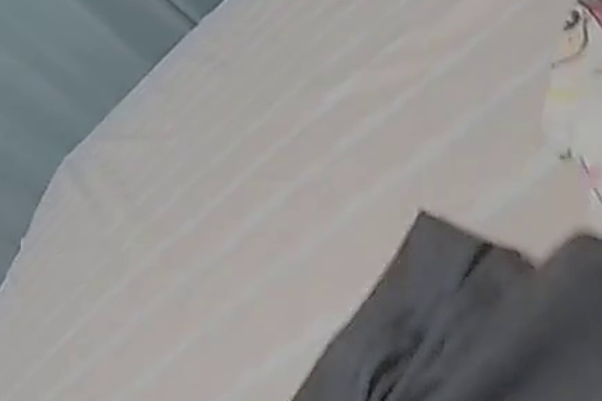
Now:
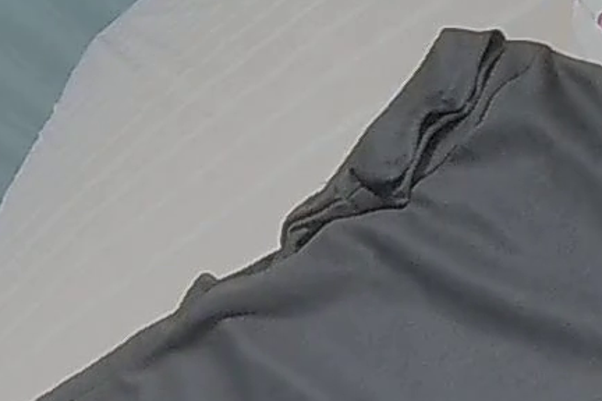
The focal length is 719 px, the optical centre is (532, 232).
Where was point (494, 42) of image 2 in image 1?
[480, 251]
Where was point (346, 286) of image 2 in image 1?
out of view
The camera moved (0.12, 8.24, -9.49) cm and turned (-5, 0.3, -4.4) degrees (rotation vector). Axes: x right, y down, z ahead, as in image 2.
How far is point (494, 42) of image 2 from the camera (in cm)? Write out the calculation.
Match in image 1: (480, 251)
Lens distortion: small
Corrected for the turn = (480, 251) rotated by (5, -0.3, 4.4) degrees = (477, 184)
Disparity in y = 184 - 42 = 142 px
Pixels from centre = 184 - 232 = -48 px
Depth = (focal length * move down - pixels from centre * move ahead) / disparity = (719 * 8.24 - (-48) * (-9.49)) / 142 = (5924.56 - 455.52) / 142 = 5469.04 / 142 = 38.5 cm
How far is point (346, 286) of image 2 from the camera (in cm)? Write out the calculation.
Match in image 1: out of view, so can't triangulate
Depth by eye ≈ 34.0 cm
